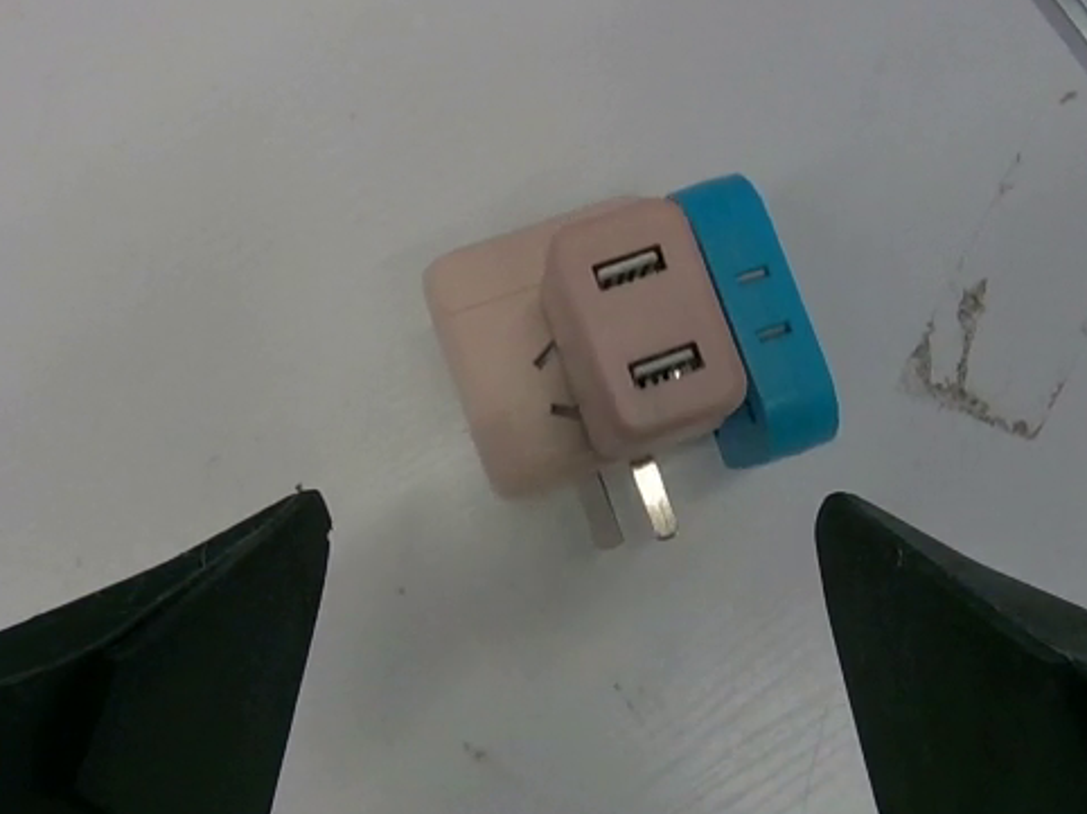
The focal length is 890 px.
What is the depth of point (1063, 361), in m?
0.261
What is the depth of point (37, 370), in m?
0.244
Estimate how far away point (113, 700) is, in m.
0.082
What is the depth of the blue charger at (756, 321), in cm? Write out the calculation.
Actual span ≈ 6.2 cm
Edges: (728, 176), (784, 457)
Span in the image = √((784 - 728)² + (457 - 176)²) = 287 px
Depth = focal length · actual span / span in the image = 890 · 6.2 / 287 = 19.2 cm
